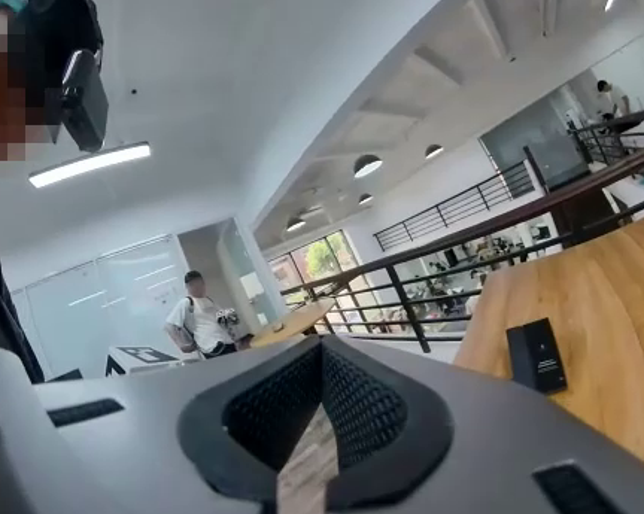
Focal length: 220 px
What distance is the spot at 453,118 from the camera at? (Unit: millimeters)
4822 millimeters
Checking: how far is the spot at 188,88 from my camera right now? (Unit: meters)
1.907 meters
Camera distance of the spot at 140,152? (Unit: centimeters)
155.4 centimeters
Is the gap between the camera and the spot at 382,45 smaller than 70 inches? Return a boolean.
True
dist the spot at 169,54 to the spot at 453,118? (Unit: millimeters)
6335 millimeters
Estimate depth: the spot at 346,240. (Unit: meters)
7.991 meters
